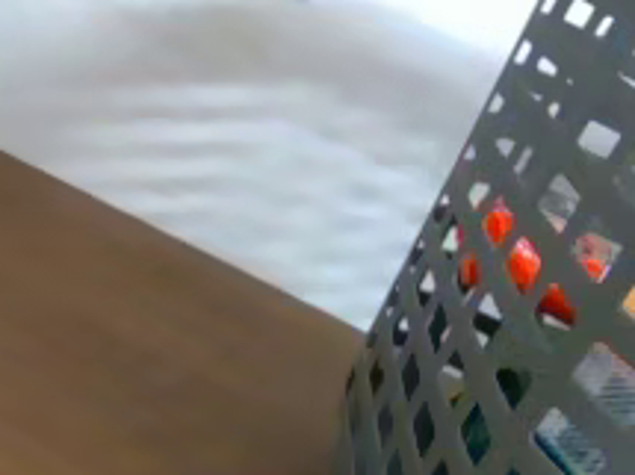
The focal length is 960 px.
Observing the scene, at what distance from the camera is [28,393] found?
1.331 feet

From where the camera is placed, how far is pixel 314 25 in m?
0.585

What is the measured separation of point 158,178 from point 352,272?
13.9 cm

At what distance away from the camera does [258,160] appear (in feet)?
2.009

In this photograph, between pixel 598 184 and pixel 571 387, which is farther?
pixel 598 184

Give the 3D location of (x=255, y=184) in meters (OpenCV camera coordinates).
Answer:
(-0.042, -0.034, 0.618)

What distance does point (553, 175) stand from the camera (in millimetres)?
331

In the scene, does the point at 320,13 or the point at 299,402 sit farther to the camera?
the point at 320,13

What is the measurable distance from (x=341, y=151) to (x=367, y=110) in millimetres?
30

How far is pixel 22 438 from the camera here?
14.89 inches

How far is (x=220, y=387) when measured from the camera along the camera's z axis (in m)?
0.495

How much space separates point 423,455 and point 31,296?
0.751 feet

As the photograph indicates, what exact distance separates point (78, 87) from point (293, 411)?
0.247 m

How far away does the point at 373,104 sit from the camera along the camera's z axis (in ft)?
1.974

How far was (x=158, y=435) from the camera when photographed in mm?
430

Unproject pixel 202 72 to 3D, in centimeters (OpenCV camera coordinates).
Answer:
(-7.2, -10.2, 59.4)

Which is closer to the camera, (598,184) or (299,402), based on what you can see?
(598,184)

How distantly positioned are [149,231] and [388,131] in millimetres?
160

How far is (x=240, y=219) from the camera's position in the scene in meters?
0.626

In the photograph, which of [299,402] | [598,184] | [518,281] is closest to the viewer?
[598,184]

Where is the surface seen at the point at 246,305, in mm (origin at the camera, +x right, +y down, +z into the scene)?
(-45, 42, 595)

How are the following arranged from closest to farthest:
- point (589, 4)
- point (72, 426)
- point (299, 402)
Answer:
point (589, 4) → point (72, 426) → point (299, 402)

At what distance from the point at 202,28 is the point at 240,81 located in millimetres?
40
